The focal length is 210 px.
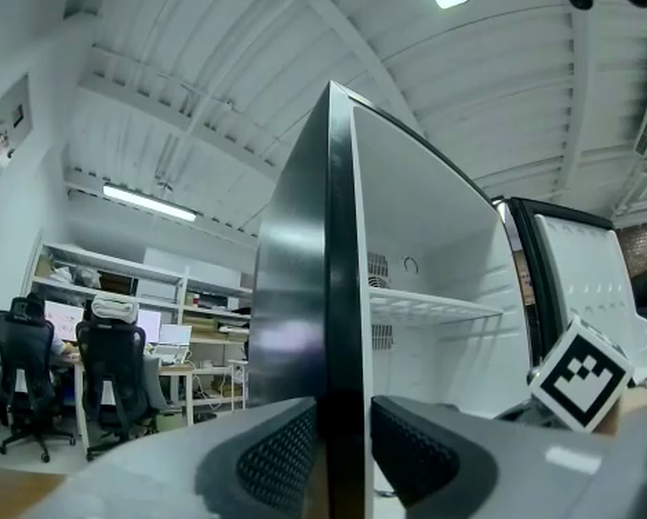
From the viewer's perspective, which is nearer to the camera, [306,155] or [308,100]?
[306,155]

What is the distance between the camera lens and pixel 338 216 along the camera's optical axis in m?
0.135

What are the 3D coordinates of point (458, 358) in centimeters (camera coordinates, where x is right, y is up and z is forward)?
(28.5, -20.1, 35.5)

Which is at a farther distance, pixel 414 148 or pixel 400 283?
pixel 400 283

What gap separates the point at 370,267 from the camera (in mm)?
414

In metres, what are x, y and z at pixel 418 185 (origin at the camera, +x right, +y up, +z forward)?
(0.147, 0.120, 0.309)

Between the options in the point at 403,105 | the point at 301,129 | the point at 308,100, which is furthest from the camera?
the point at 301,129

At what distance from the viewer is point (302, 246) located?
15.1cm

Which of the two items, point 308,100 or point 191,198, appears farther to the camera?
point 191,198

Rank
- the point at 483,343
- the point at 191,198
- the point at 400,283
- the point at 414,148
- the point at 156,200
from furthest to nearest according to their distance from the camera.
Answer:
the point at 191,198 > the point at 156,200 > the point at 400,283 > the point at 483,343 > the point at 414,148

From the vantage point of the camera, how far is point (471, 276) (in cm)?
38.0

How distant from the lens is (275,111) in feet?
5.938

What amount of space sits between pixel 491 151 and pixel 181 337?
4.095 metres

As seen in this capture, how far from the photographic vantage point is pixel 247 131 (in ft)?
6.585

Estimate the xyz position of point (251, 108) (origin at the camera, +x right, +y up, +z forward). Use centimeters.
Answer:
(-68.0, 143.8, 177.0)

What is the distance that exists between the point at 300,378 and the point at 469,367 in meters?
0.400

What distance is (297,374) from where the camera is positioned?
0.122 m

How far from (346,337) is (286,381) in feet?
0.205

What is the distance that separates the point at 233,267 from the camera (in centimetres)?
397.8

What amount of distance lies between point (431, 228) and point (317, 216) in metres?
0.355

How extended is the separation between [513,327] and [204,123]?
2.680m

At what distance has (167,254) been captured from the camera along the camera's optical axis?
3.448 metres

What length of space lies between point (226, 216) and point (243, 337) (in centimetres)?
201.3
